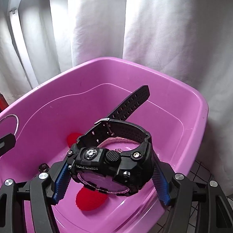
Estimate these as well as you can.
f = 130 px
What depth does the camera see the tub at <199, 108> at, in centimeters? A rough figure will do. about 15 cm
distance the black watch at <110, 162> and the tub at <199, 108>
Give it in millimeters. about 146 mm
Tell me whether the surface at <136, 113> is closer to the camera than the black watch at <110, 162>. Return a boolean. false
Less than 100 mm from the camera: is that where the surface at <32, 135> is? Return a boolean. false
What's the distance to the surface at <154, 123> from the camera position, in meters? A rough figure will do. about 0.27 m
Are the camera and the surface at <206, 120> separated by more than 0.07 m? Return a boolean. true
